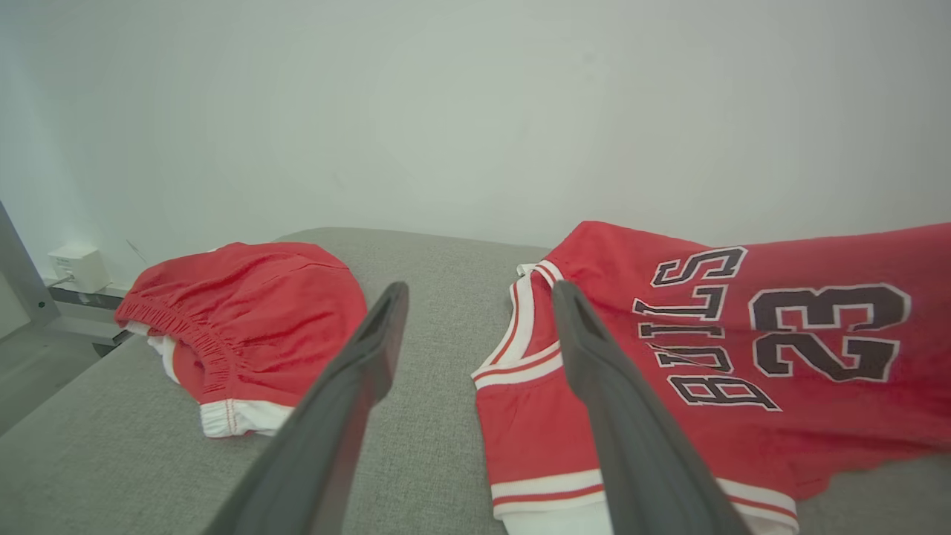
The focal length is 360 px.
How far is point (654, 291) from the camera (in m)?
0.29
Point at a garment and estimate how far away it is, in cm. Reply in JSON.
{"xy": [246, 310], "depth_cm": 27.0}
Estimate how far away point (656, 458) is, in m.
0.06
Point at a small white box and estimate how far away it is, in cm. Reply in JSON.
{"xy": [84, 261], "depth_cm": 71.5}
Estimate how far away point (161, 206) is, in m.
0.68
